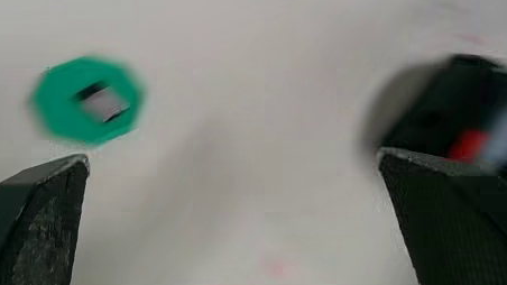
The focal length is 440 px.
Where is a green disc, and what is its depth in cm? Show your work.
Pixel: (89, 97)
Endpoints: (37, 86), (138, 112)
Size in pixels = sqrt((138 - 37)^2 + (112 - 86)^2) = 104 px
Physical size ≈ 4.6 cm
Distance from the camera = focal length * physical size / size in pixels = 440 * 4.6 / 104 = 19.5 cm
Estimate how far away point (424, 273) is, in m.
0.08
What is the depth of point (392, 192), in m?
0.10
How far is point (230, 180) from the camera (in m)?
0.18
